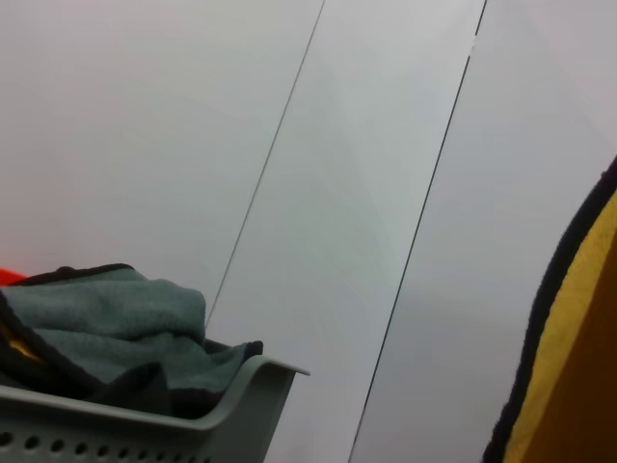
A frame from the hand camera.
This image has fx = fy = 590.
Input: ok so the spot at (469, 297) and the storage box at pixel (193, 424), which one is further away from the camera in this shot
Output: the spot at (469, 297)
Input: Could you figure out which of the spot at (304, 100) and the spot at (386, 293) is farther away?
Output: the spot at (386, 293)
Input: I want the one farther from the camera, the spot at (35, 333) or the spot at (342, 309).
Output: the spot at (342, 309)
Input: At what distance from the camera does the spot at (469, 151) appear?
Output: ~97.8 centimeters
Input: From the camera, how far is the spot at (368, 419)?
Output: ~87.9 centimeters
Input: What's the spatial distance between the spot at (342, 309) and the storage box at pixel (193, 424)?
Output: ~56.2 centimeters
Input: Find the real distance, not the image one, between the spot at (469, 297) and the spot at (304, 100).
Output: ~40.6 centimeters
